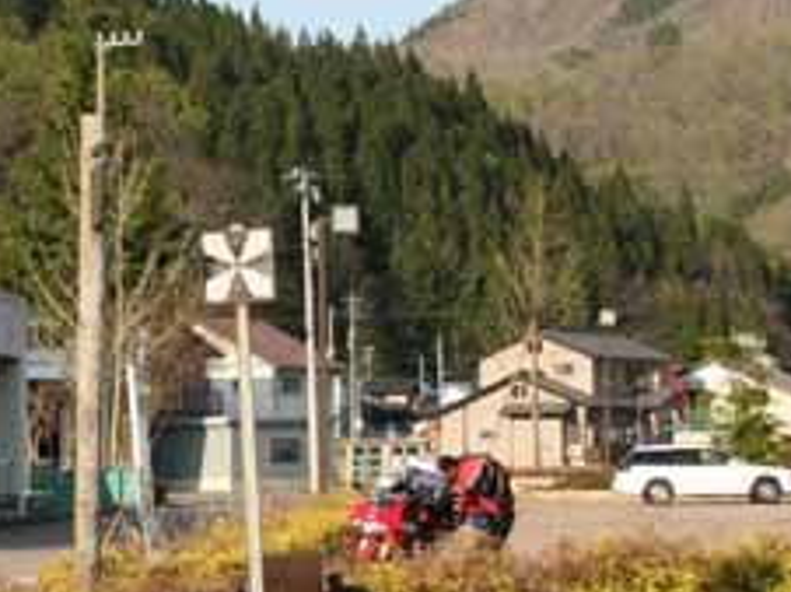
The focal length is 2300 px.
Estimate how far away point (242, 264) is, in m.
8.320
